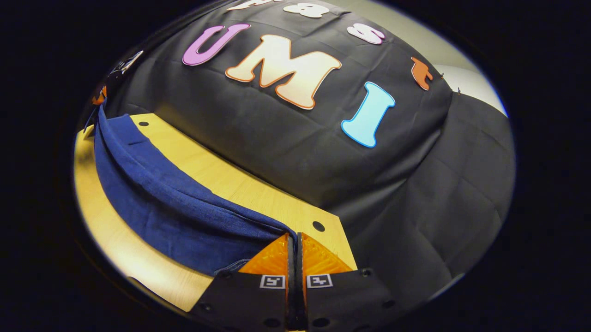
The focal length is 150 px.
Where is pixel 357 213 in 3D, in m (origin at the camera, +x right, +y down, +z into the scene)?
(0.316, 0.256, 0.683)

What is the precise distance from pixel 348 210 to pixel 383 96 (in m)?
0.614

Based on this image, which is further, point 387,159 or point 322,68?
point 387,159

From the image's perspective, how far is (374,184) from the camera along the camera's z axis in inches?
24.41

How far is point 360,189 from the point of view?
0.622 m

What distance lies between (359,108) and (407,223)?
0.672 meters

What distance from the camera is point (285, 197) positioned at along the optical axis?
563 mm

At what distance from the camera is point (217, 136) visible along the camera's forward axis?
48.3cm

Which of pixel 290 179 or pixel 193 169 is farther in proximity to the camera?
pixel 290 179

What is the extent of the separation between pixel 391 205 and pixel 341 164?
0.455m

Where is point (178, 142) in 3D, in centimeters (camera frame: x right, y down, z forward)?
(-45.7, -11.8, 42.6)

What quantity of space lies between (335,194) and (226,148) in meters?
0.497

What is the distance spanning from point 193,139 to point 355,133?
25.71 inches

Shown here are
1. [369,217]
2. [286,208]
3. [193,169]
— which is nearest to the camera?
[193,169]

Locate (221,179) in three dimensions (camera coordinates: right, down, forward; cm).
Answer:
(-24.1, 3.5, 43.3)

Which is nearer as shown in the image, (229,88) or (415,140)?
(229,88)

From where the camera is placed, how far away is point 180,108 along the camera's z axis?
425mm

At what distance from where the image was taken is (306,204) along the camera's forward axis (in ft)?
1.974

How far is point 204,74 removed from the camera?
1.191 ft

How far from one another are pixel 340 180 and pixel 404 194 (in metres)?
0.423

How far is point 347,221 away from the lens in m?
0.699

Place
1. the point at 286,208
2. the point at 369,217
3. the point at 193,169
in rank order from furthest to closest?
the point at 369,217 → the point at 286,208 → the point at 193,169

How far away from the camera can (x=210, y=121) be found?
1.504 ft
